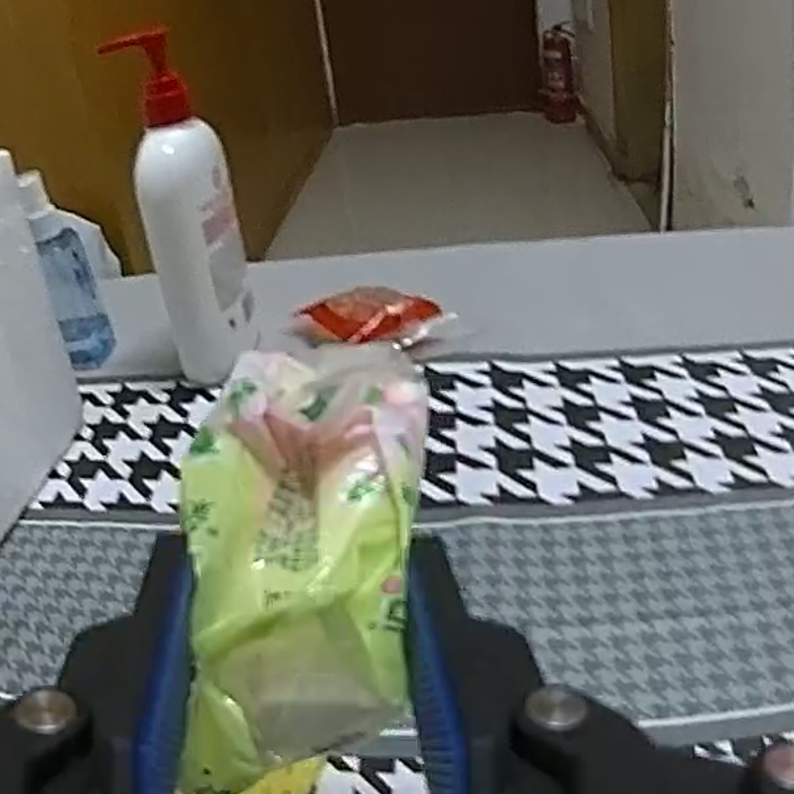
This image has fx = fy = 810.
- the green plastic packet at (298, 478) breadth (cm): 3.0
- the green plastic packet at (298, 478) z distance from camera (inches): 4.9
